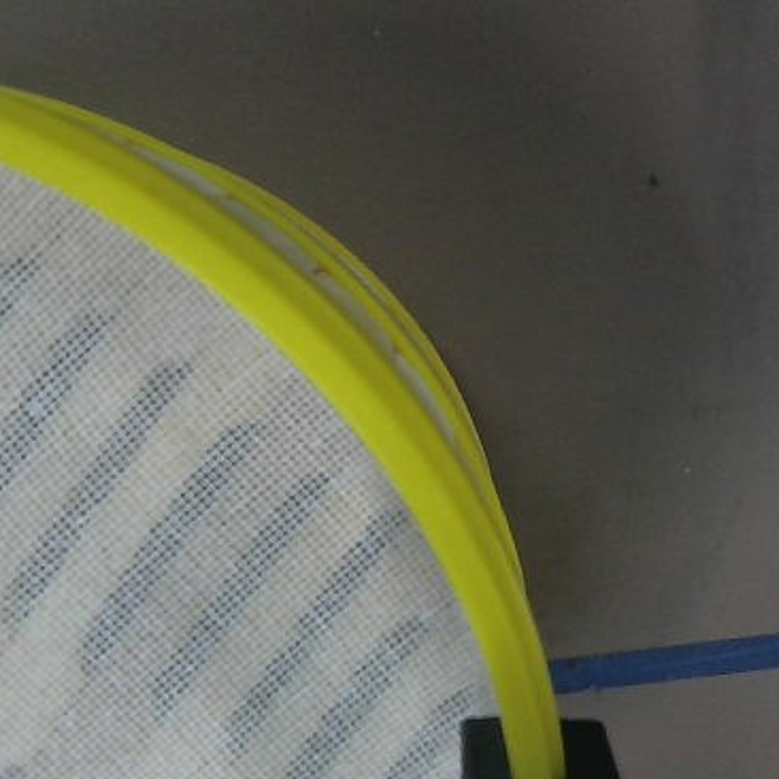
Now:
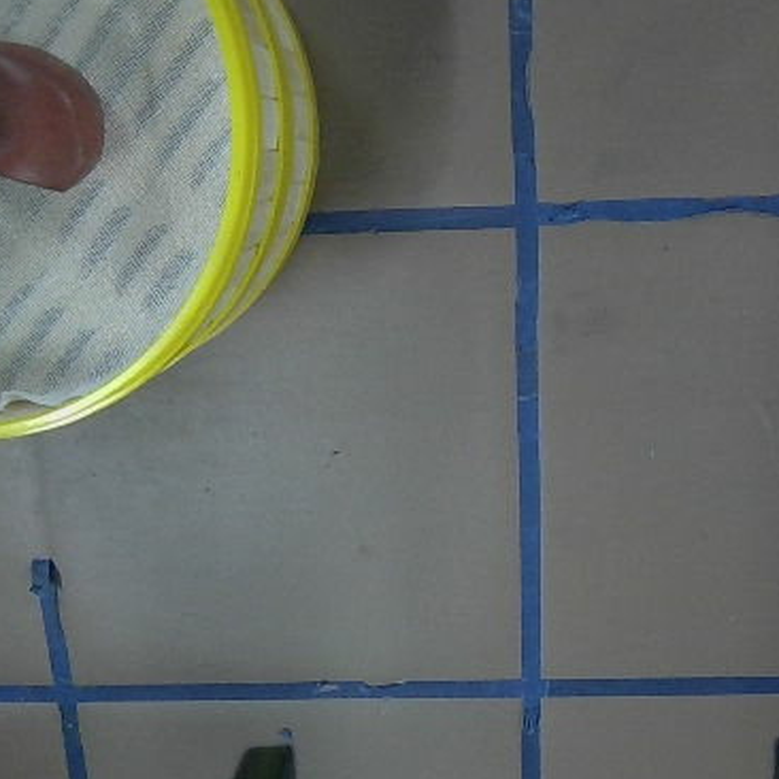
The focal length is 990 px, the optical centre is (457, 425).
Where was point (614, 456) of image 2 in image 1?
out of view
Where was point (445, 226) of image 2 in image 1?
[714, 671]
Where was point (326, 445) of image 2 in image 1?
out of view
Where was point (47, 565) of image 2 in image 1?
out of view
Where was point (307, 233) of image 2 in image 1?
hidden
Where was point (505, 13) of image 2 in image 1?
out of view
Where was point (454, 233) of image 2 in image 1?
[728, 679]
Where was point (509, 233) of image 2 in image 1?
out of view
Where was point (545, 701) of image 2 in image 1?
out of view
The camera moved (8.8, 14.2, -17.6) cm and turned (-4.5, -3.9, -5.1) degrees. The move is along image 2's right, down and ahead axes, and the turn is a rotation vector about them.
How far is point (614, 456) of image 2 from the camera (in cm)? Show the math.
Same point in image 1: out of view, so can't triangulate
Estimated depth ≈ 47.1 cm
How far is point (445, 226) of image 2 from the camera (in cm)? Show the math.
Same point in image 1: (714, 671)
Lens distortion: small
Without the rotation = (714, 671) rotated by (4.5, 3.9, 5.1) degrees = (762, 619)
Shift in y = 619 - 226 = 393 px
Pixels from centre = 619 - 425 = 194 px
Depth = (focal length × move down - pixels from centre × move ahead) / shift = (990 × 14.2 - 194 × (-17.6)) / 393 = (14058 - (-3414.4)) / 393 = 17472.4 / 393 = 44.5 cm
